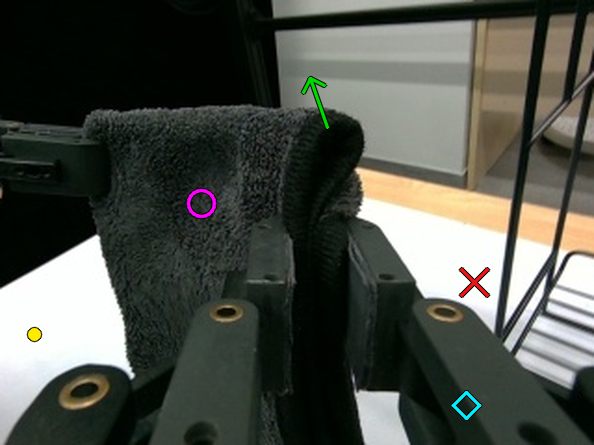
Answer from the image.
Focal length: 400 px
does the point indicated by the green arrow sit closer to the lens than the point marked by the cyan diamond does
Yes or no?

No

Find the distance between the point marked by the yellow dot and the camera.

Maybe 399 millimeters.

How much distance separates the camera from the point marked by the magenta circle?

Approximately 144 millimeters.

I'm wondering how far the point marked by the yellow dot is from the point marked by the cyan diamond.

Estimated: 463 millimeters.

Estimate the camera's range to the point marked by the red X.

369 millimeters or so.

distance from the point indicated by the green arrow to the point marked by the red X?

Best guess: 1444 millimeters.

